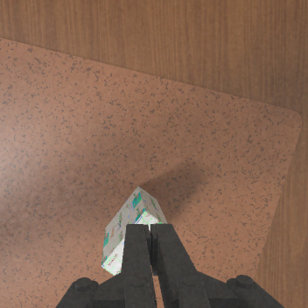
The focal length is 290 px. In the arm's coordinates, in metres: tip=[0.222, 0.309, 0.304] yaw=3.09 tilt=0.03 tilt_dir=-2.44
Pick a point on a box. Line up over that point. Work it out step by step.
Box: at (124, 215)
Where the gripper would land: (129, 163)
Gap right in the picture ≈ -0.007 m
Gap up in the picture ≈ -0.050 m
Picture right, in the arm's axes = (cos(yaw), sin(yaw)) = (cos(3.09), sin(3.09)) = (-0.999, 0.052)
Picture up, in the arm's axes = (-sin(yaw), cos(yaw)) = (-0.052, -0.999)
Move = gap right × picture right + gap up × picture up = -0.007 × (-0.999, 0.052) + (-0.050) × (-0.052, -0.999) = (0.010, 0.050) m
Goal = tip + move = (0.222, 0.309) + (0.010, 0.050) = (0.232, 0.359) m
Length of the move = √(0.010² + 0.050²) = 0.051 m
Already lined up (within 0.02 m)? 0.051 ≥ 0.02, so no
